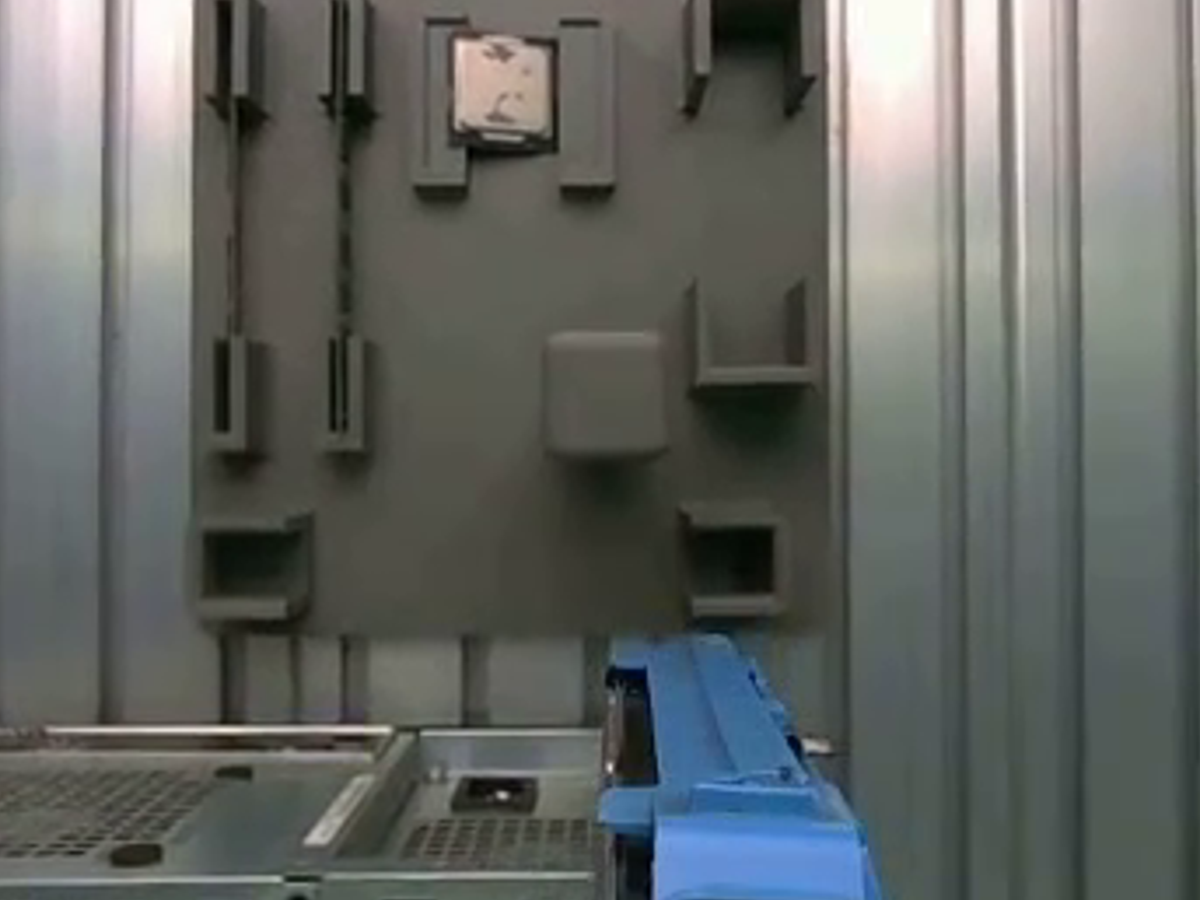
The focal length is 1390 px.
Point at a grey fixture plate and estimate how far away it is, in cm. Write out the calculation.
Location: (502, 285)
Opposite edges: (194, 304), (827, 304)
Span in pixels = 827 - 194 = 633 px
Physical span ≈ 20.3 cm
Distance from the camera = focal length × physical span / span in pixels = 1390 × 20.3 / 633 = 44.6 cm
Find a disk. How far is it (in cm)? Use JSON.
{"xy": [732, 887], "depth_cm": 11.4}
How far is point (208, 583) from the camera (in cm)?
41.5
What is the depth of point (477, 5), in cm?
45.4
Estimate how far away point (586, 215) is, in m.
0.45
